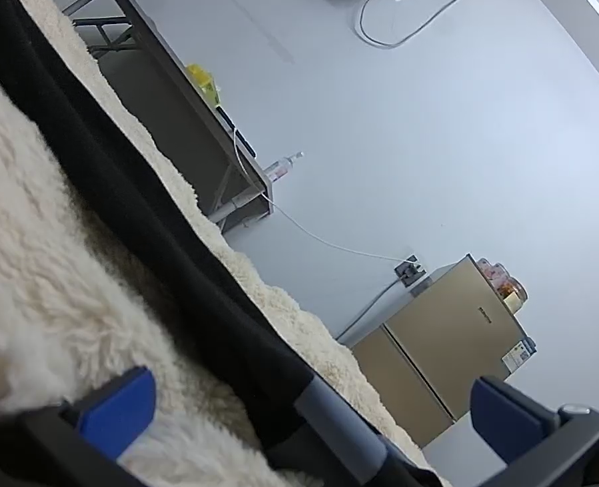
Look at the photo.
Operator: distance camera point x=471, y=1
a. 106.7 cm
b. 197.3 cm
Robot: b.
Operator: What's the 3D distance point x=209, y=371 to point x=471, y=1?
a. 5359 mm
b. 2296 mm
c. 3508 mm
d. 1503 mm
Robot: b.
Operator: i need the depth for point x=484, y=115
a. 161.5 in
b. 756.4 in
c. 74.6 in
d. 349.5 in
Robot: c.
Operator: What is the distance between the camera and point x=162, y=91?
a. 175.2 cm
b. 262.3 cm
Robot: a.
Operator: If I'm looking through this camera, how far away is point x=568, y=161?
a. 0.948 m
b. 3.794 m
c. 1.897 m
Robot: c.
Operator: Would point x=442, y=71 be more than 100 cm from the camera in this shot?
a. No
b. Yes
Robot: b.
